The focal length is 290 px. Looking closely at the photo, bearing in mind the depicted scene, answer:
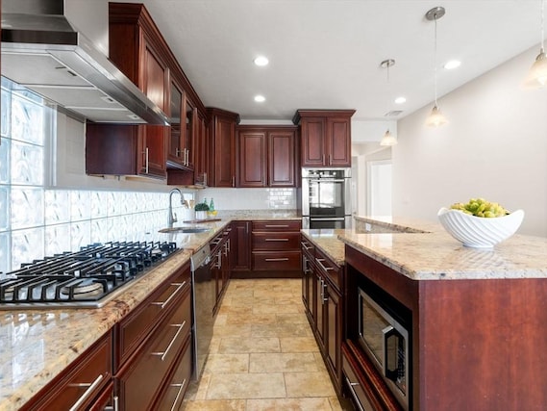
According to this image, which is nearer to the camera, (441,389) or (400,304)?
(441,389)

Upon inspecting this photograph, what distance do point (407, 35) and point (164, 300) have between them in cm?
268

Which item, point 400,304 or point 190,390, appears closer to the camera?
point 400,304

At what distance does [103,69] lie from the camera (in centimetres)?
106

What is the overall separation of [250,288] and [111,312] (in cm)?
320

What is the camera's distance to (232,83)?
3367 millimetres

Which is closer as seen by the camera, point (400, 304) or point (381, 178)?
point (400, 304)

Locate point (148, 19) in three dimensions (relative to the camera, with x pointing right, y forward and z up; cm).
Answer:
(-86, 199, 128)

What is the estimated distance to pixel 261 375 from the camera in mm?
1988

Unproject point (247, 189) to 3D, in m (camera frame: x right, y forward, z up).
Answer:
(-0.45, 4.99, 0.28)

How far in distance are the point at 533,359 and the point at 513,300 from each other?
0.63ft

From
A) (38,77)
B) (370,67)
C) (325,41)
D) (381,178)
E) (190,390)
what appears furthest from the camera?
(381,178)

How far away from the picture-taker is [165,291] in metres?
1.32

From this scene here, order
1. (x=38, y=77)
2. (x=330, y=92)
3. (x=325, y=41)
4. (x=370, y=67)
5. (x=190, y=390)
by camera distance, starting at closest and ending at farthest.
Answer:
1. (x=38, y=77)
2. (x=190, y=390)
3. (x=325, y=41)
4. (x=370, y=67)
5. (x=330, y=92)

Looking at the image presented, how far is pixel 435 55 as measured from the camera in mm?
2799

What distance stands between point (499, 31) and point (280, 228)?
313 centimetres

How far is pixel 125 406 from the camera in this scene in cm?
94

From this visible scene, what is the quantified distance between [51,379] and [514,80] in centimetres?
401

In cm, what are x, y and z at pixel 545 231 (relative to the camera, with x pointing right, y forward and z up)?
(246, 270, -24)

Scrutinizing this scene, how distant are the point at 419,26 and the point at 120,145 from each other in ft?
7.89

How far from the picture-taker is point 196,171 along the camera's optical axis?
359cm

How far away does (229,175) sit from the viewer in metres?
4.59

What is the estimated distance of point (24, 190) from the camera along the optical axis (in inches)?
53.7
